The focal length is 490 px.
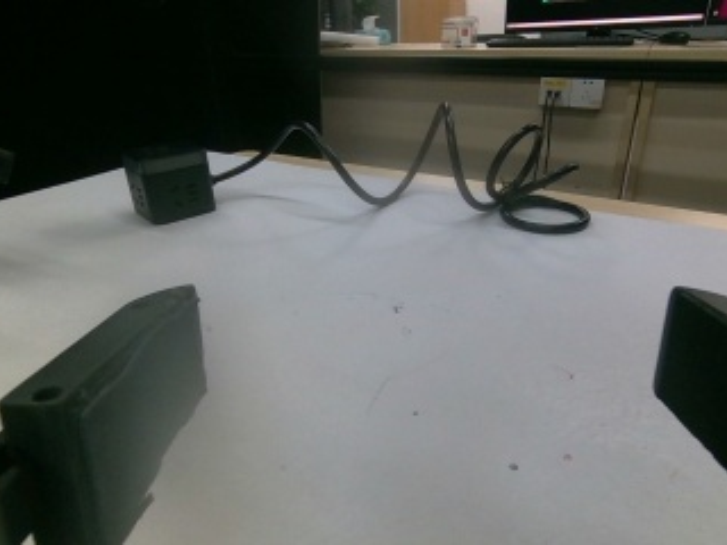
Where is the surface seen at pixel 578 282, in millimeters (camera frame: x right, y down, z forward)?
(135, 6, 304)

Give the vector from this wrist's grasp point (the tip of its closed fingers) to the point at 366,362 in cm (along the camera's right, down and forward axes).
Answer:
(-1.1, 3.6, 13.4)

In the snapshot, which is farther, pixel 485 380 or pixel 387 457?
pixel 485 380

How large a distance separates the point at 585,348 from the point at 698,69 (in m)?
1.319

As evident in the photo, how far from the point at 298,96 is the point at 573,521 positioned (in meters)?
1.437

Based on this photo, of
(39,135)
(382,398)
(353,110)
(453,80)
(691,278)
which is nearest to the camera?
(382,398)

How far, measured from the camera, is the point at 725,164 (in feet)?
4.098

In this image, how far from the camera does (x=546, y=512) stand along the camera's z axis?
0.165 metres

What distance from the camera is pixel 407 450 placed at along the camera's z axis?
0.193 meters

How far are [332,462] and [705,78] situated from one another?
1.446 meters

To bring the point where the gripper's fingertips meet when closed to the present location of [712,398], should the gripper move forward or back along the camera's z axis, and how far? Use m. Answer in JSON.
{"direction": "back", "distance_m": 0.030}

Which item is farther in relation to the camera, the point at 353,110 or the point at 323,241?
the point at 353,110

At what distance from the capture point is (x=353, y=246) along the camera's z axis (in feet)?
1.216

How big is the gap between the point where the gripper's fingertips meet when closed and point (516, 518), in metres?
0.099

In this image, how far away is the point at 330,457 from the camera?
193mm

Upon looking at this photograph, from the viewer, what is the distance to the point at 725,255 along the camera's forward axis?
327 millimetres

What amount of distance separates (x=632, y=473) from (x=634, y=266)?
183 millimetres

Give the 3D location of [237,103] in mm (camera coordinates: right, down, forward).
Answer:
(-320, -432, 1268)

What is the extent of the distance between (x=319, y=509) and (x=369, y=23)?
7.149 feet

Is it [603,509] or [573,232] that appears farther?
[573,232]

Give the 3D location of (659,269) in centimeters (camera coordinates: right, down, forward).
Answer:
(19.4, -0.2, 31.5)

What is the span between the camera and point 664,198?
136.3 cm

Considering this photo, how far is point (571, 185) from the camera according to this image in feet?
4.869

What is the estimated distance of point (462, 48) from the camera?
1470 millimetres

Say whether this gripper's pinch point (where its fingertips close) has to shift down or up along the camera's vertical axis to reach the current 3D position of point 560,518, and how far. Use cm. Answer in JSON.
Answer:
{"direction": "down", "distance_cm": 7.5}

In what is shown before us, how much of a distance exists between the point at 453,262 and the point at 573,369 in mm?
126

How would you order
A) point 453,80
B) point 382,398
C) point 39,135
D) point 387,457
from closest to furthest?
point 387,457, point 382,398, point 39,135, point 453,80
